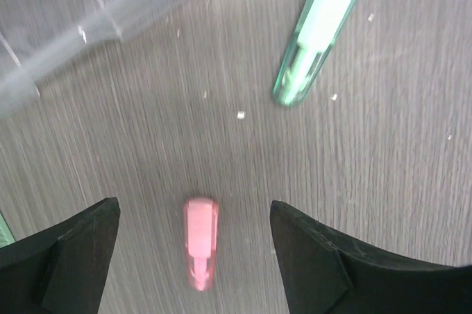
Suppose a calibration error shifted a marker from the small pink marker at (201, 208) to the green marker at (324, 15). In which direction is the shift, right or left?
Right
If columns are counted from the image's left edge, is the green marker at (324, 15)'s column number minus the small pink marker at (201, 208)'s positive or negative?
Positive
